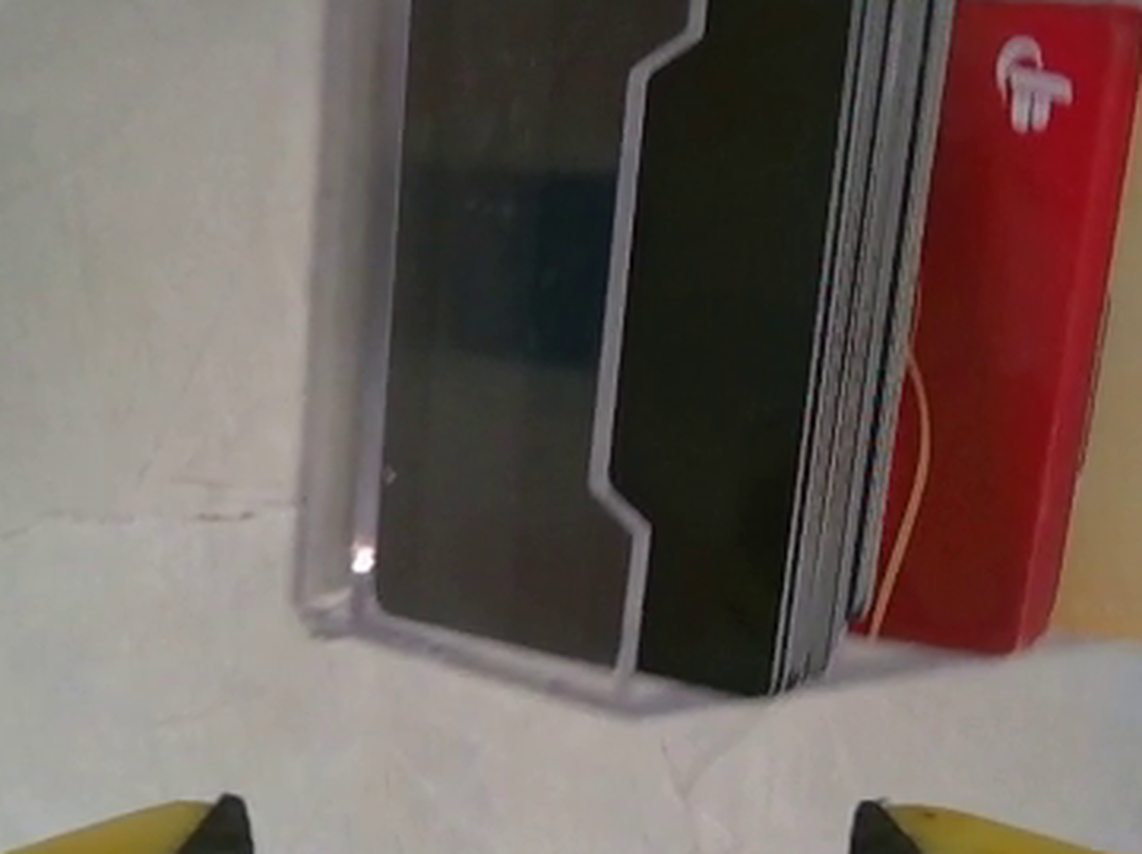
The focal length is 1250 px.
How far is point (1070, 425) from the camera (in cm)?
16.4
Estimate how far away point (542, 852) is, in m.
0.210
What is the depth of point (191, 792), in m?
0.165
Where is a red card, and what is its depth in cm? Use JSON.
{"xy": [1042, 71], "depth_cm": 15.8}
